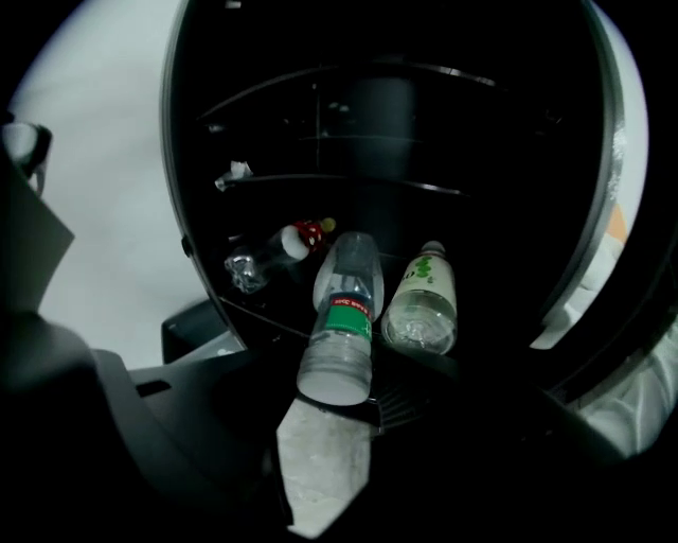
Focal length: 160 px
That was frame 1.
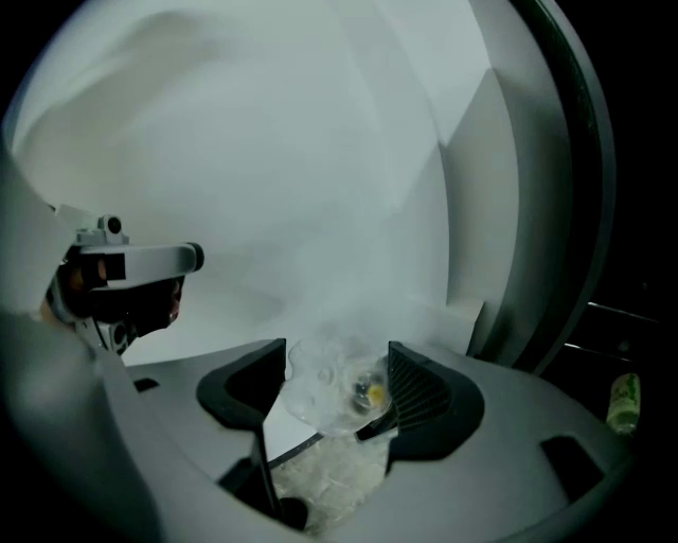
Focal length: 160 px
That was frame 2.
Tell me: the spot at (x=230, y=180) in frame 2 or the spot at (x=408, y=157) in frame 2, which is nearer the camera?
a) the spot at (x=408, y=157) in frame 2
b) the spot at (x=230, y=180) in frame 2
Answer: b
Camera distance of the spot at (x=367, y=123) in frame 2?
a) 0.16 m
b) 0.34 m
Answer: b
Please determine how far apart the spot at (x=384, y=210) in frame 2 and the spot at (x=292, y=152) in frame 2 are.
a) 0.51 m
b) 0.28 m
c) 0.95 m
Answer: b
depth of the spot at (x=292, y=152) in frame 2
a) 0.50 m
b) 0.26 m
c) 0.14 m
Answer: b
